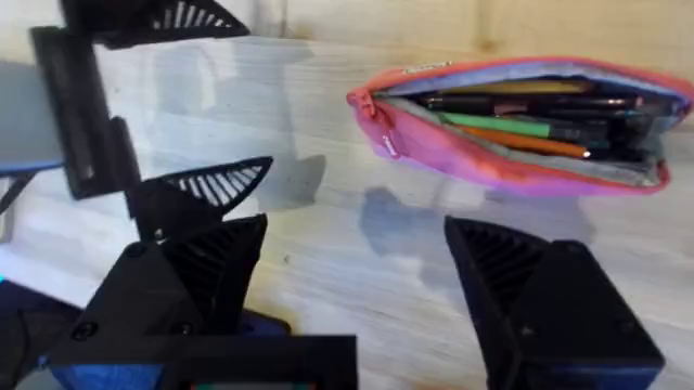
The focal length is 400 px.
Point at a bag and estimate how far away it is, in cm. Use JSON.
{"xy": [413, 137], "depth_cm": 28.5}
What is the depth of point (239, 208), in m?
0.43
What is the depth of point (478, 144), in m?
0.27
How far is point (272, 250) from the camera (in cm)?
42.0
